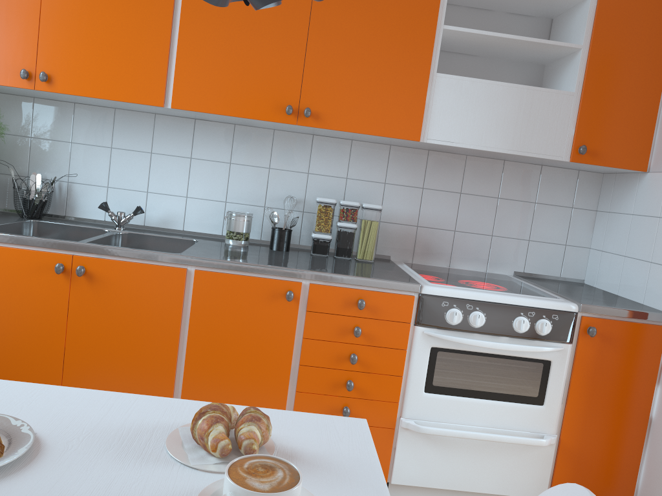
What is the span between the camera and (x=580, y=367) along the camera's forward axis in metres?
2.20

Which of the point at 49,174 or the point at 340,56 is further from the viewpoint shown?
the point at 49,174

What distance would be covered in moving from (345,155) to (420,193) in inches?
16.1

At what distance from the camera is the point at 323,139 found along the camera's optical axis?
2.73 meters

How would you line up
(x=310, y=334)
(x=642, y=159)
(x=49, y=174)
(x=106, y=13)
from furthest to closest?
(x=49, y=174) > (x=642, y=159) > (x=106, y=13) > (x=310, y=334)

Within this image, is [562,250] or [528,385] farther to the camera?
[562,250]

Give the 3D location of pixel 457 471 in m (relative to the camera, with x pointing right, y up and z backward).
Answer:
(0.56, -0.89, -2.22)

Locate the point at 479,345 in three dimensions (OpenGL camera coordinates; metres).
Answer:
(0.61, -0.38, -2.12)

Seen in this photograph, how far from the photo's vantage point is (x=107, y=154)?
8.85ft

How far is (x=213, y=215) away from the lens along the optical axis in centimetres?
275

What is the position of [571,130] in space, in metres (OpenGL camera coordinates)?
(1.09, 0.47, -2.42)

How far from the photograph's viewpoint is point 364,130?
238 centimetres

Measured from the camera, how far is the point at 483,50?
2.61m

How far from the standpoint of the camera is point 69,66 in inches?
90.8

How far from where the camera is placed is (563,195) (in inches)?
110

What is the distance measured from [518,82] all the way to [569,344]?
4.20 feet

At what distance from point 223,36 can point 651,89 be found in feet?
5.90

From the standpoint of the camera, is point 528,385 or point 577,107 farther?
point 577,107

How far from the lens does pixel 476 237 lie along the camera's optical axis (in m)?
2.81

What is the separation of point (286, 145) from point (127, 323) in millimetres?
1125

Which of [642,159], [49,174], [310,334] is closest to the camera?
[310,334]

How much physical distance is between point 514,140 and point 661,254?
29.0 inches

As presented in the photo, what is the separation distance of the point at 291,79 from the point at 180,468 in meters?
1.83
